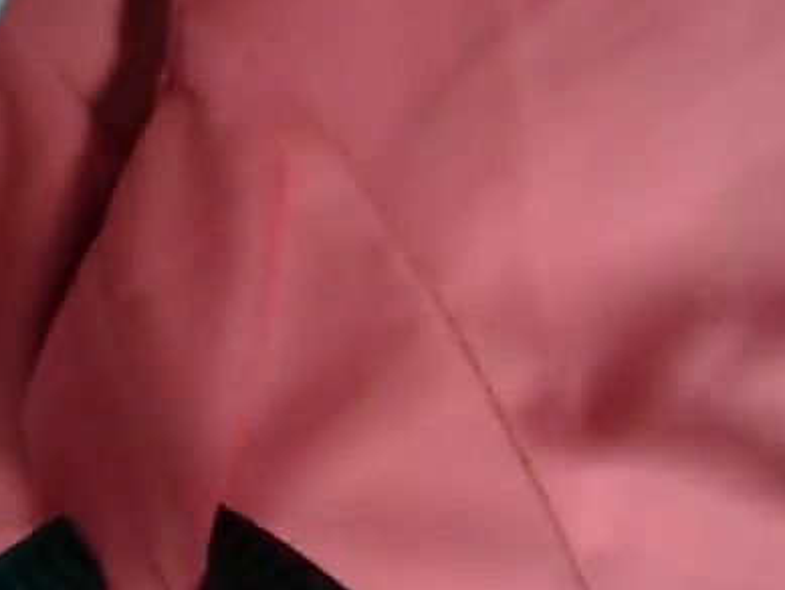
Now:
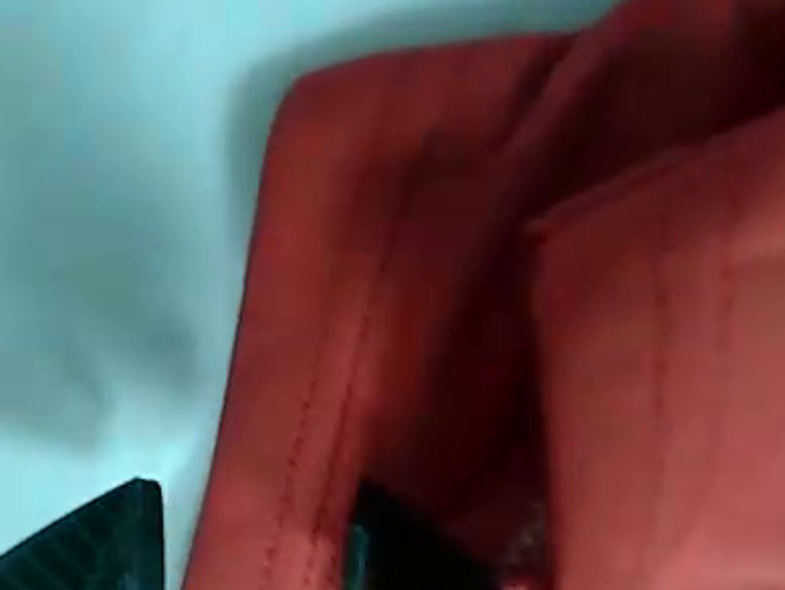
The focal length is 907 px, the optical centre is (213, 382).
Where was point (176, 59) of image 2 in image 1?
out of view
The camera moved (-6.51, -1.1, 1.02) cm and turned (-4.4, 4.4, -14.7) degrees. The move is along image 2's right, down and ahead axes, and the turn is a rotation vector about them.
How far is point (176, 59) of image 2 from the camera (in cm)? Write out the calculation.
Match in image 1: out of view, so can't triangulate
Depth by eye ≈ 10.5 cm
